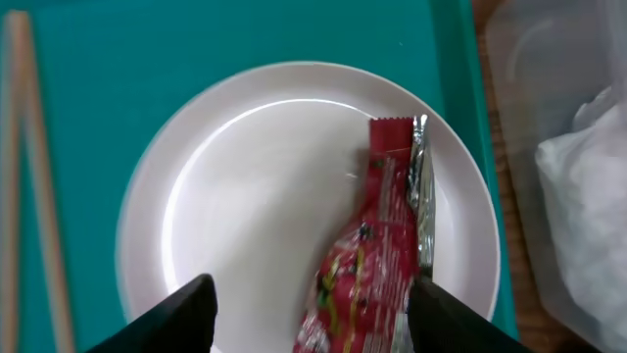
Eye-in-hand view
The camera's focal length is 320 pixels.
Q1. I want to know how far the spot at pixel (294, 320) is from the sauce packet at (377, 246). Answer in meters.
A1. About 0.064 meters.

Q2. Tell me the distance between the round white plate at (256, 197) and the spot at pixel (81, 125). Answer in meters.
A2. About 0.125 meters.

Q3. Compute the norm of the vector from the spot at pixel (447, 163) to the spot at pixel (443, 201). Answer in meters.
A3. About 0.020 meters.

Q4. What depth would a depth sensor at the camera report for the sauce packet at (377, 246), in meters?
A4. About 0.151 meters.

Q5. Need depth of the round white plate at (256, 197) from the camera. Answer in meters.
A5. About 0.181 meters.

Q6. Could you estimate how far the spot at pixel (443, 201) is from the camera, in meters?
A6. About 0.163 meters.

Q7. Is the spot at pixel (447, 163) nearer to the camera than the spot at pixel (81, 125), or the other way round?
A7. The spot at pixel (447, 163).

